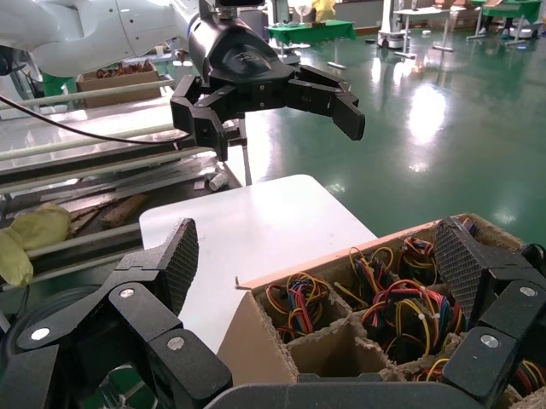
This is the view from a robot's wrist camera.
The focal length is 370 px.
1. If I'm looking through this camera, how far away is the point at (136, 185) in cm?
181.5 centimeters.
2. If I'm looking through this camera, how far away is the point at (181, 207) in cm?
114.9 centimeters.
3. If I'm looking through this camera, how far away is the point at (210, 300) in cm?
82.4 centimeters.
4. If I'm looking through this camera, how far away is the point at (291, 348) in cm?
41.7 centimeters.
5. If I'm looking through this camera, how far away is the point at (510, 308) in cm?
8.8 centimeters.
6. If I'm looking through this camera, how far away is the point at (136, 196) in cm?
173.9 centimeters.
